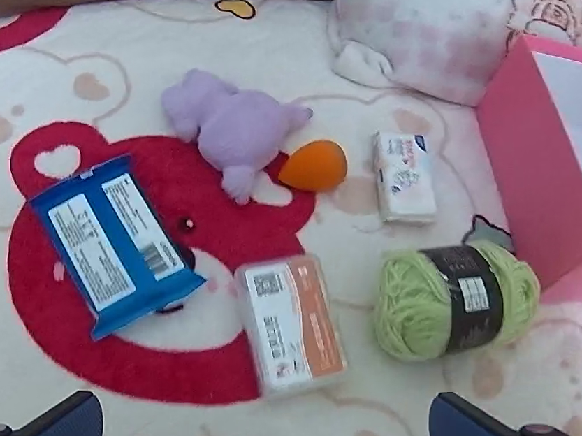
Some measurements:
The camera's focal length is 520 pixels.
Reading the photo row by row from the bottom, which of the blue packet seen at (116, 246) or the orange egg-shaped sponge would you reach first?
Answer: The blue packet
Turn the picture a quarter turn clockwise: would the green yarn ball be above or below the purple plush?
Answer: Below
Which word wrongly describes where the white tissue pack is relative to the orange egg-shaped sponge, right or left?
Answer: Left
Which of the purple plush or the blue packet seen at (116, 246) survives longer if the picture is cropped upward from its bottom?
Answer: The purple plush
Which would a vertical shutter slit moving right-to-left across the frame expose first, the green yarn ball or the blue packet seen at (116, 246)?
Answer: The green yarn ball
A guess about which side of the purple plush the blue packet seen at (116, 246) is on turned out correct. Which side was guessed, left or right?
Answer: Left
